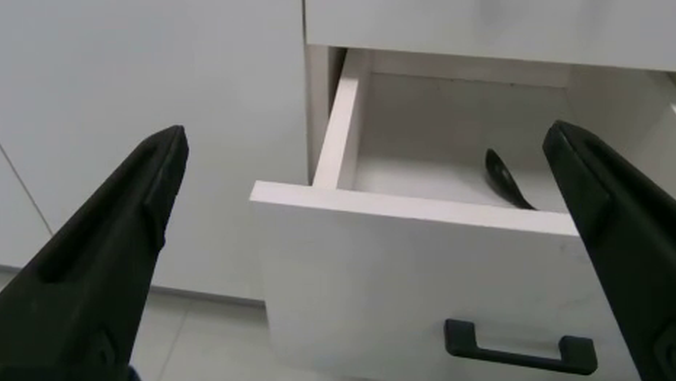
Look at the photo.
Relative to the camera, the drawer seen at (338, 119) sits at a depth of 40.2 centimeters.
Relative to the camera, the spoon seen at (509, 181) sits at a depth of 52.6 centimeters.
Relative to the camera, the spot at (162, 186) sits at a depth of 11.0 centimeters.
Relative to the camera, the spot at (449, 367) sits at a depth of 40.1 centimeters.
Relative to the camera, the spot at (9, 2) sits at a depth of 42.5 centimeters.
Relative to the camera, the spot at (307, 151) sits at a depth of 49.6 centimeters.
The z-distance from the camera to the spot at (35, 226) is 65.2 centimeters.
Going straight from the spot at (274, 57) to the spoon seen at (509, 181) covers 28.8 centimeters.
